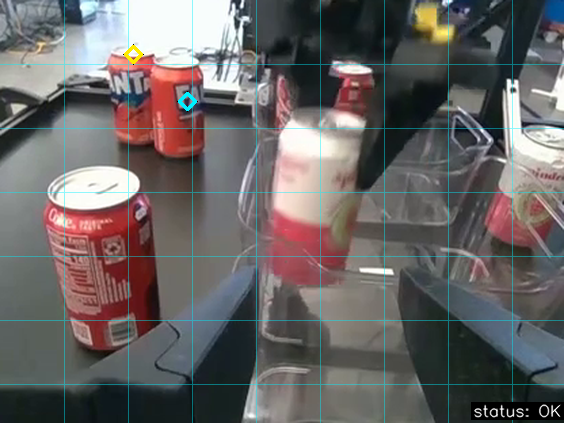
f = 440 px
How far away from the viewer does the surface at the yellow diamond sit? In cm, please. Approx. 57.4 centimeters
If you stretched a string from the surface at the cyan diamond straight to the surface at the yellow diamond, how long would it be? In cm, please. Approx. 9.5 centimeters
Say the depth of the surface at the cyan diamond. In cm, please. Approx. 56.6 centimeters
